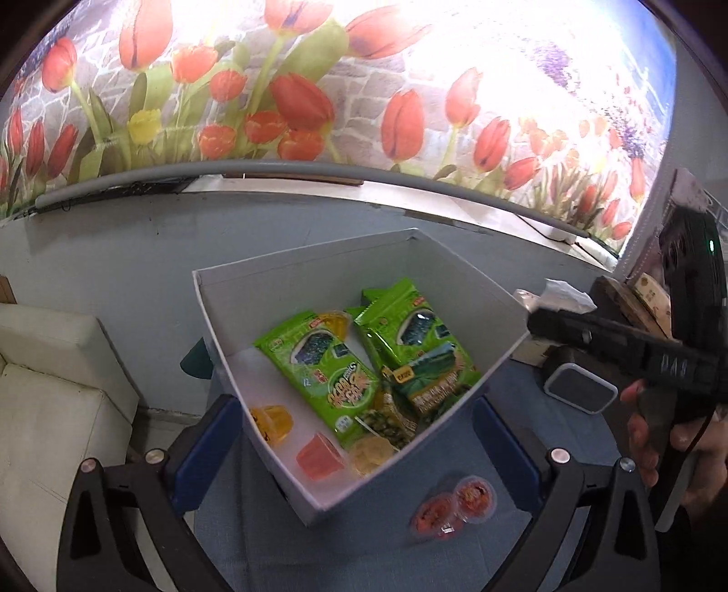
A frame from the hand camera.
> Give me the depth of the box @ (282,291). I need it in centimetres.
I'd estimate 28.4 centimetres.
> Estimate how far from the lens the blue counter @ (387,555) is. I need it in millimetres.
Somewhere near 172 millimetres.
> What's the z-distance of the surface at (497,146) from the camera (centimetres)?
It's 33.1 centimetres away.
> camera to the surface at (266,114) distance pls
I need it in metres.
Its depth is about 0.251 metres.
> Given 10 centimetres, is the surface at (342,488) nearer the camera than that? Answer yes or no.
No.
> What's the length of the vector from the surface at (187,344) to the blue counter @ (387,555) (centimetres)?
I get 53.5 centimetres.
